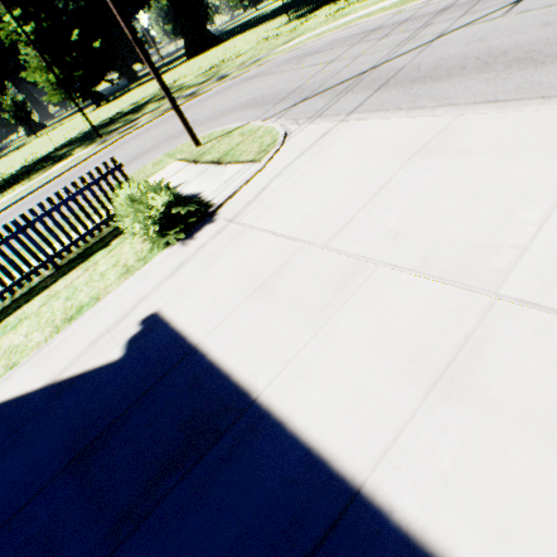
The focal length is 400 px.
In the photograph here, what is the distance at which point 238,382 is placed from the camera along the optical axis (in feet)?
12.9

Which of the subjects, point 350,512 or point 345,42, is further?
point 345,42

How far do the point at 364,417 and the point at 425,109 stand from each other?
5726mm

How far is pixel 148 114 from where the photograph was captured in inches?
894

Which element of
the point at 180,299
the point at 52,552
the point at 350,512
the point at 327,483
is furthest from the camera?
the point at 180,299

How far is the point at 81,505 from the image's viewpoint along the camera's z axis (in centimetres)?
369

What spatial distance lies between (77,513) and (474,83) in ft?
26.2

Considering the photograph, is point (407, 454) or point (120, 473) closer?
point (407, 454)

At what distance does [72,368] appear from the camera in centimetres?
549

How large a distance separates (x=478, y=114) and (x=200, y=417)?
559cm

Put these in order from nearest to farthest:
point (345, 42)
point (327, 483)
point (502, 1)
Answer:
point (327, 483), point (502, 1), point (345, 42)

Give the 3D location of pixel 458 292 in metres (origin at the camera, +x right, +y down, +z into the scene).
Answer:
(1.59, 0.12, 3.53)

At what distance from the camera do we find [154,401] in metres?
4.28

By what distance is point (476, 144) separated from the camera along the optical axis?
16.6ft

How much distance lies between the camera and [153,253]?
723 cm

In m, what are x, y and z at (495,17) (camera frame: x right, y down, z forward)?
(5.16, -6.22, 8.99)

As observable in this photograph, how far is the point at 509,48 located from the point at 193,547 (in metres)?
8.95

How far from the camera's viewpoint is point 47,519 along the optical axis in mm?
3752

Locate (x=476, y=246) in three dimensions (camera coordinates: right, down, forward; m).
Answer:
(1.92, -0.32, 3.81)

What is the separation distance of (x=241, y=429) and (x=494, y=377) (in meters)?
2.04

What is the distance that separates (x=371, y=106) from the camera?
7996mm

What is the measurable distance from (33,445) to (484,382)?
4.61m

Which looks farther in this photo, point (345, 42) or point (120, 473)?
point (345, 42)
